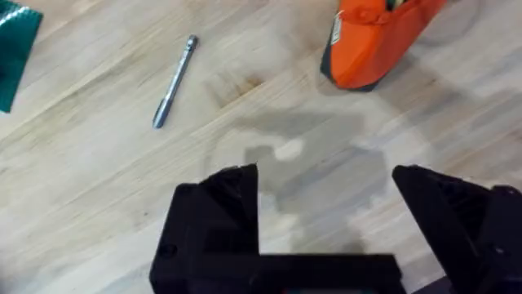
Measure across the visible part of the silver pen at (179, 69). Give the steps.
Actual span ~ 14.1 cm
Opposite edges: (155, 127), (194, 35)
Span in pixels = sqrt((194 - 155)**2 + (127 - 35)**2) = 100 px
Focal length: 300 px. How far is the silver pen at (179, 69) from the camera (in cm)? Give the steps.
Distance from the camera = focal length * actual span / span in pixels = 300 * 14.1 / 100 = 42.3 cm
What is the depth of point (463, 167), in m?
0.402
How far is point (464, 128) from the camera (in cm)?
40.0
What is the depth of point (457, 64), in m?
0.399
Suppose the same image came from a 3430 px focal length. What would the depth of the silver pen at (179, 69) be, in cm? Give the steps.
Distance from the camera = focal length * actual span / span in pixels = 3430 * 14.1 / 100 = 483.6 cm
